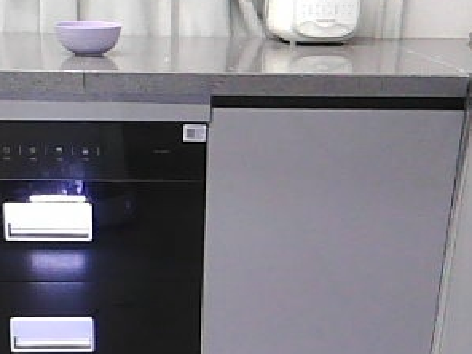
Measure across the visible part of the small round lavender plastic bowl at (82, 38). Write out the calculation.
Physical span: about 11.3 cm
Edge pixels: (58, 38), (117, 38)
Apparent span = 117 - 58 = 59 px
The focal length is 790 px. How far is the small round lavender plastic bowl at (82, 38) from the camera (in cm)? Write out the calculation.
Distance = focal length * physical span / apparent span = 790 * 11.3 / 59 = 151.3 cm
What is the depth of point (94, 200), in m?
1.46
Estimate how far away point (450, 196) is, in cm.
148.2
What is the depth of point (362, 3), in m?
1.95
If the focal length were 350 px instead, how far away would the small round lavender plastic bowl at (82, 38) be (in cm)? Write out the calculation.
Distance = focal length * physical span / apparent span = 350 * 11.3 / 59 = 67.0 cm
